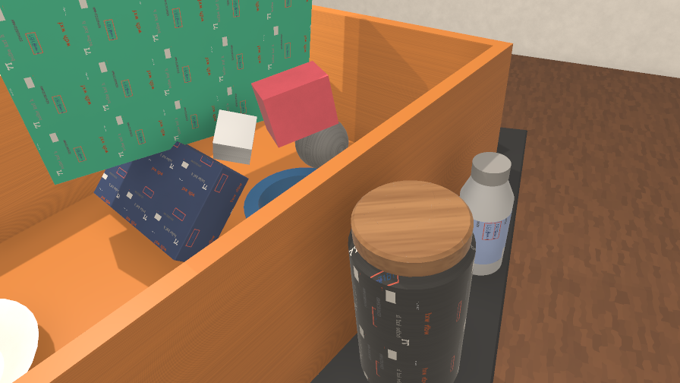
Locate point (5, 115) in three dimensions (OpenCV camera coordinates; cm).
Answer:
(-34.5, -7.9, 46.8)

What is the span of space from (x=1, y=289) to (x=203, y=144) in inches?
11.34

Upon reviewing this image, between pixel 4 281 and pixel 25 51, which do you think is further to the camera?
pixel 4 281

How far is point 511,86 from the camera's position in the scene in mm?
2617

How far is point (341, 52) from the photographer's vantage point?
53.7 centimetres

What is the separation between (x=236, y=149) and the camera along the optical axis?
466mm

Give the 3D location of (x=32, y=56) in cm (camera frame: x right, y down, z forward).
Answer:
(-23.5, -10.3, 34.6)

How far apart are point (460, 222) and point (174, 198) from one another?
30.1 centimetres

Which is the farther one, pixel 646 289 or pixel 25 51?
pixel 646 289

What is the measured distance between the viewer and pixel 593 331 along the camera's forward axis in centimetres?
136.4

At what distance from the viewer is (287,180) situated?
1.578ft

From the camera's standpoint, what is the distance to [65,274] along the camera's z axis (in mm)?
463

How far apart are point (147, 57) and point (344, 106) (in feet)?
0.841

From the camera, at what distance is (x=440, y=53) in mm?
446

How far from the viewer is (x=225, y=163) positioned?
1.960 feet

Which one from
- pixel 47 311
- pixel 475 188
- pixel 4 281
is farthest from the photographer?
pixel 4 281

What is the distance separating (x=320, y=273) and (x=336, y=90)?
0.330m
